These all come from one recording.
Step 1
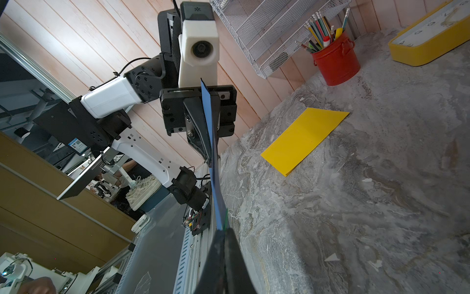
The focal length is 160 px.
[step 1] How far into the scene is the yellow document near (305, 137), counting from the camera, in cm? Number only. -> 44
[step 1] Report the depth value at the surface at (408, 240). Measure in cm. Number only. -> 20
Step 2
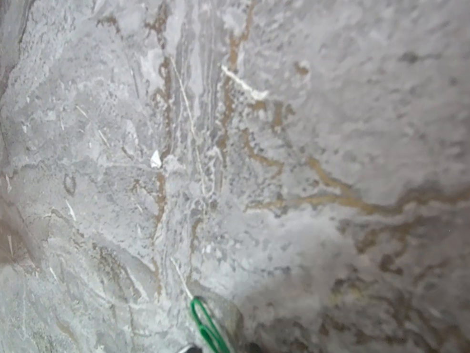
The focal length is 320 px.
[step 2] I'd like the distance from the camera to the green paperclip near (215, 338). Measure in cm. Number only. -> 11
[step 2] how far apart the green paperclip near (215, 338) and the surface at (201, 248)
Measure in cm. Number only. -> 3
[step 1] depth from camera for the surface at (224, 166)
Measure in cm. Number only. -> 69
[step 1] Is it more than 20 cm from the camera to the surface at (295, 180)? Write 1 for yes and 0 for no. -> 1
